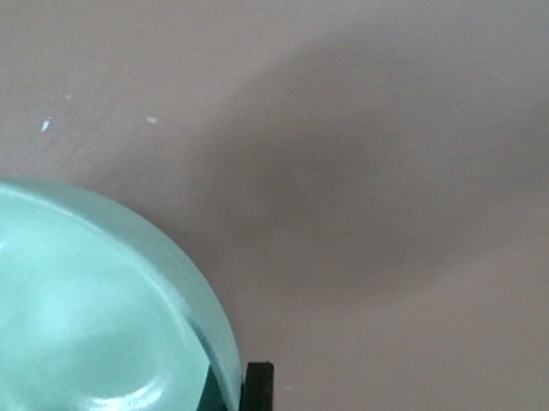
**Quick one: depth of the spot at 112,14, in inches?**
10.6 in

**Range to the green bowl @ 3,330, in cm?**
19.0 cm

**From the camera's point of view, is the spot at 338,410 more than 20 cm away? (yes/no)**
yes

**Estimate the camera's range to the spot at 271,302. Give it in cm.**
30.5 cm

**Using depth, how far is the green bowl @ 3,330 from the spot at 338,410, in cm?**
19.9 cm

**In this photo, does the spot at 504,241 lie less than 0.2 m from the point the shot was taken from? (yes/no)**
no

